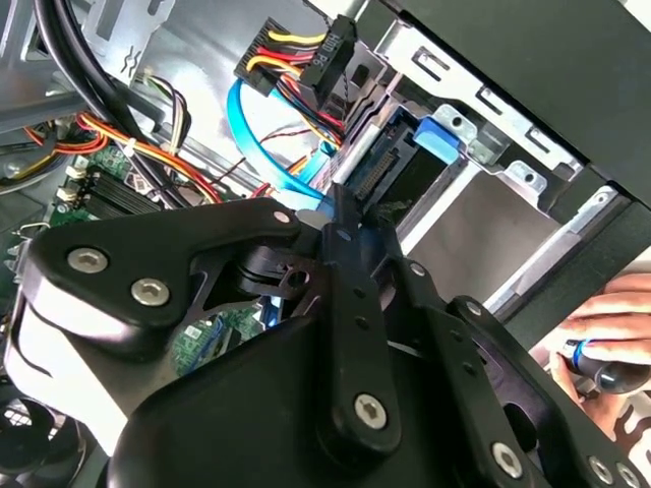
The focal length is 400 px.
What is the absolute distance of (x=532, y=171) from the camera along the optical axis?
148mm

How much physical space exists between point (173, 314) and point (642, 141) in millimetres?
149

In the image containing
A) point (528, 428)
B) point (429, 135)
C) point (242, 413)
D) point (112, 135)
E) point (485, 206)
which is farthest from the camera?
point (485, 206)

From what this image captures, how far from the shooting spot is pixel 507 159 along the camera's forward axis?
14.8 centimetres

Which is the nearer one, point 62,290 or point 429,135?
point 62,290

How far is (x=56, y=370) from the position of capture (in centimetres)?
7.0

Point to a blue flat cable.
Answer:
(258, 157)

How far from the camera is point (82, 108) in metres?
0.258

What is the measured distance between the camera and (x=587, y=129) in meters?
0.128

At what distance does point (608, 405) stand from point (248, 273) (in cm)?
42.6

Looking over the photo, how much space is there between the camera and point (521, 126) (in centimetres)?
13.2

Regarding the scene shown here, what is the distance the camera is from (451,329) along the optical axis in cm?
9.4

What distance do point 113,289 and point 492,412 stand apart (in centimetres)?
7.1

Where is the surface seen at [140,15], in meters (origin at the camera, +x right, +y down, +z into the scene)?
(-0.100, -0.123, 0.217)

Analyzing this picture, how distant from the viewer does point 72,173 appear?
282 mm

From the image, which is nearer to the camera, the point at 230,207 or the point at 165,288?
the point at 165,288

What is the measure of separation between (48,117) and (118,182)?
7.7 centimetres

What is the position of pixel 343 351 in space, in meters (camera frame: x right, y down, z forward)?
(0.003, 0.020, 0.073)
